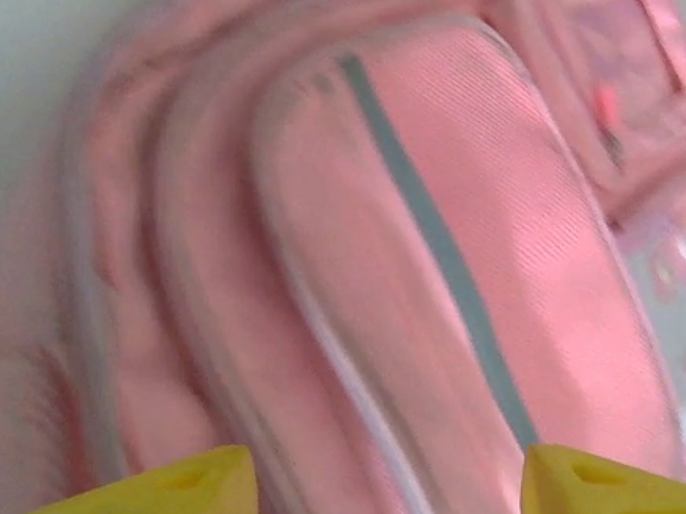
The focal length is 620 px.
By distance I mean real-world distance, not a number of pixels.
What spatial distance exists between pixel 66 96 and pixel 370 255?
0.12 m

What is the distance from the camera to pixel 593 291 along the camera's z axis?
10.37 inches

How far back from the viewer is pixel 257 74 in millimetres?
217

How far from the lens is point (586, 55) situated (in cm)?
31.3

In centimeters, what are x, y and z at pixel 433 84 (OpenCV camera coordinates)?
(3.5, -6.7, 23.6)

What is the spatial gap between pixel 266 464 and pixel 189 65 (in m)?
0.14

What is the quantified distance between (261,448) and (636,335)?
0.18 m

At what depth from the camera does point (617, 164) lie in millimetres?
302

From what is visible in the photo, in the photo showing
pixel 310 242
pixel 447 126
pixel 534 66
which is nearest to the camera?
pixel 310 242

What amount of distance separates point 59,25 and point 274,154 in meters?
0.10

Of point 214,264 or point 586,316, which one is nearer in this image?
point 214,264

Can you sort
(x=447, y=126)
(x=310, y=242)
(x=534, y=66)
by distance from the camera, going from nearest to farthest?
(x=310, y=242), (x=447, y=126), (x=534, y=66)

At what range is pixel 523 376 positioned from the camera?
0.762 feet

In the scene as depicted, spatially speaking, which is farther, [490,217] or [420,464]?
[490,217]

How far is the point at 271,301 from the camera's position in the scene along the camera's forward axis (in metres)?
0.19

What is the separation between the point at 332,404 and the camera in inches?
7.71

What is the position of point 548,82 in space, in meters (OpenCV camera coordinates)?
(0.098, -0.083, 0.287)

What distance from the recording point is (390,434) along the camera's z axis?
193mm

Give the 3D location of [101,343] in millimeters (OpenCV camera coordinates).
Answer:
(-70, 25, 183)

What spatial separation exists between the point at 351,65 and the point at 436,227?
65 mm

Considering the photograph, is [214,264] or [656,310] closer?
[214,264]

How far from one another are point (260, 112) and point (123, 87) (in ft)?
0.16

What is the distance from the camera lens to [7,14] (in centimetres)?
21.6
